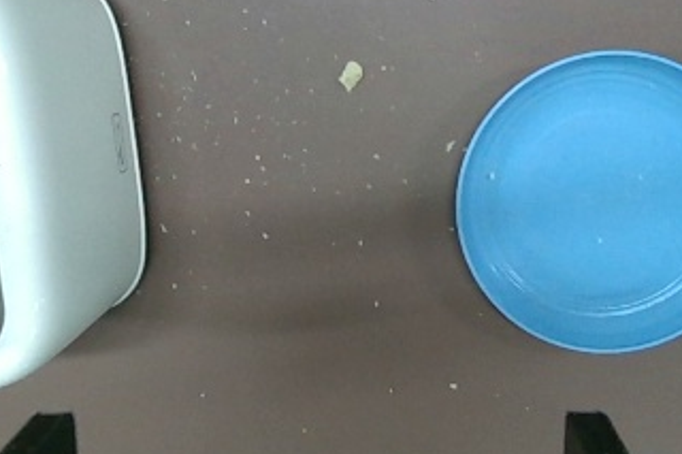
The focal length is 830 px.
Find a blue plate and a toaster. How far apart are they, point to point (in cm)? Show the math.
Blue plate: pixel (612, 184), depth: about 54.9 cm
Toaster: pixel (1, 39), depth: about 40.2 cm
Offset across the image: about 35.0 cm
Depth offset = 54.9 - 40.2 = 14.7 cm
Distance = sqrt(offset across the image^2 + depth offset^2) = sqrt(35.0^2 + 14.7^2) = 38.0 cm
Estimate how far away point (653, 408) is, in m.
0.570
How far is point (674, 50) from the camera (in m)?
0.544
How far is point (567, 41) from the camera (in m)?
0.545
